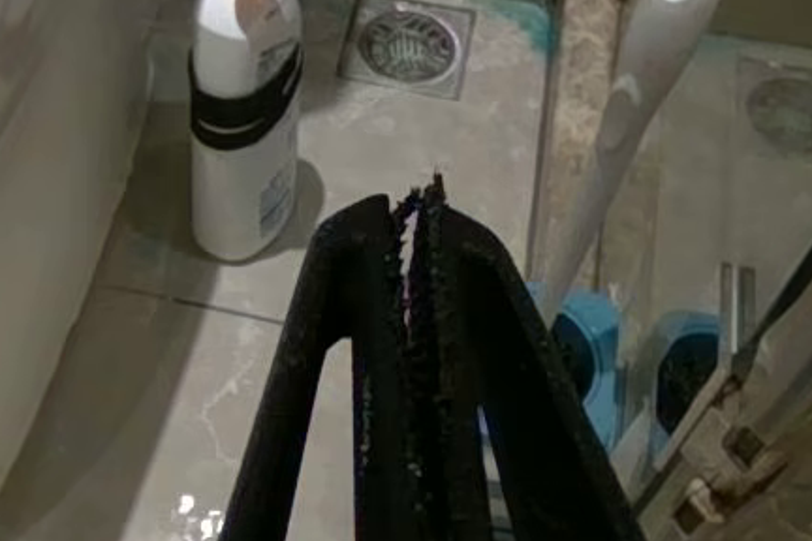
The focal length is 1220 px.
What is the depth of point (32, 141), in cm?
70.3
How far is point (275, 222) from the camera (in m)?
0.855
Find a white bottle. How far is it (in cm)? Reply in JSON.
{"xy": [247, 17], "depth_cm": 67.6}
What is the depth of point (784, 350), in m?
0.412
